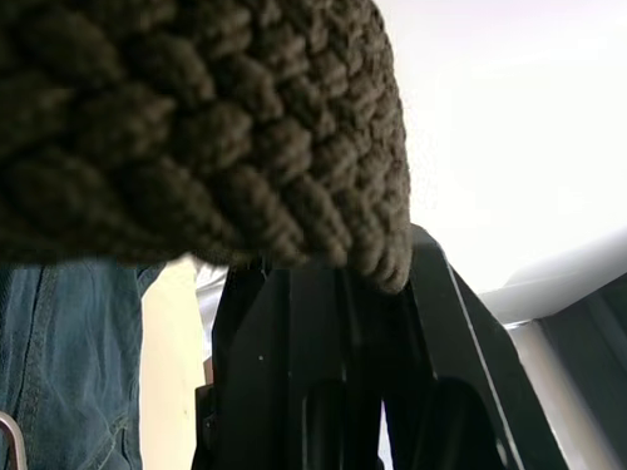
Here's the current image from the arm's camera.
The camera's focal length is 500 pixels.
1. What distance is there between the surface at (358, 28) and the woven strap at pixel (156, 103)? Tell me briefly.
I'd say 30 mm.
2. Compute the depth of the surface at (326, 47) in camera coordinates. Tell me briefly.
Somewhere near 62 mm.
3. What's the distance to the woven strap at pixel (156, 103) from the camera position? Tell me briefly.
53 mm from the camera.
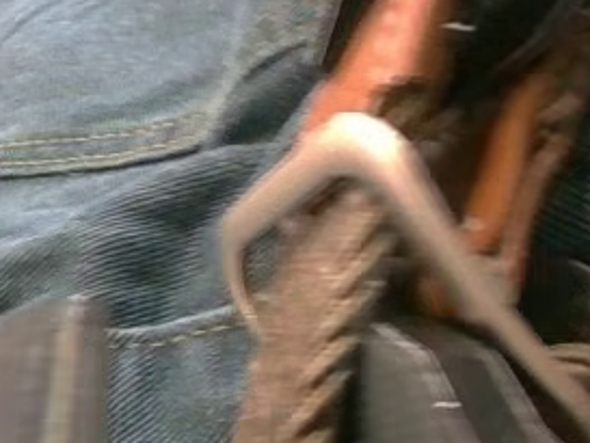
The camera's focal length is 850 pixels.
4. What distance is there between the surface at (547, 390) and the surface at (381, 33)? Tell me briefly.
I'd say 45 mm.
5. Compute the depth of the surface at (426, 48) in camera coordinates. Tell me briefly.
Somewhere near 103 mm.
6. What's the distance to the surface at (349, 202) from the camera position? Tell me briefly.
95 mm from the camera.
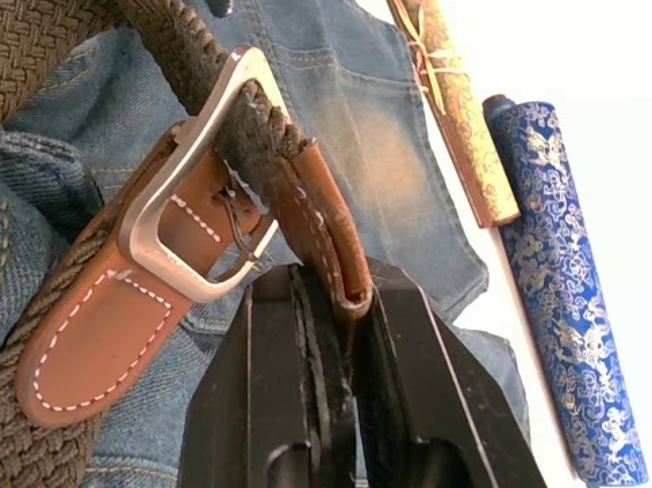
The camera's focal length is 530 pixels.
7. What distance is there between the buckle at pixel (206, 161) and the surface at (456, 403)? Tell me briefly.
I'd say 61 mm.
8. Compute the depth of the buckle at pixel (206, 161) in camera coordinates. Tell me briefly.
Somewhere near 98 mm.
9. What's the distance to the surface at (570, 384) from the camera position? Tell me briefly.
535 mm from the camera.
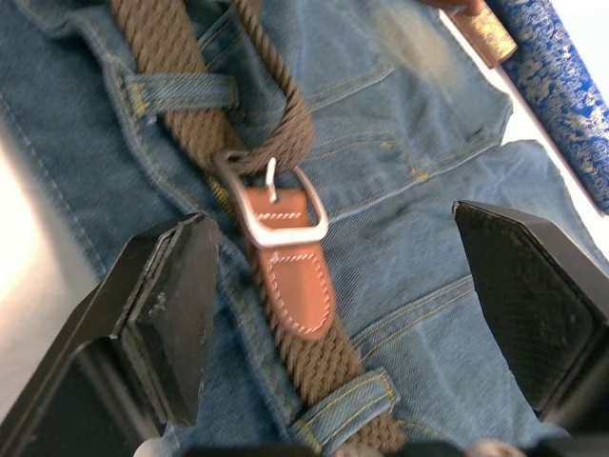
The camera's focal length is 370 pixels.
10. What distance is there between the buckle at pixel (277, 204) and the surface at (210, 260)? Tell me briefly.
I'd say 48 mm.
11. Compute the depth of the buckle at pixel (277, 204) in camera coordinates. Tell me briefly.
Somewhere near 137 mm.
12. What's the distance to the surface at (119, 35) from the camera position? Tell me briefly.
134 mm from the camera.
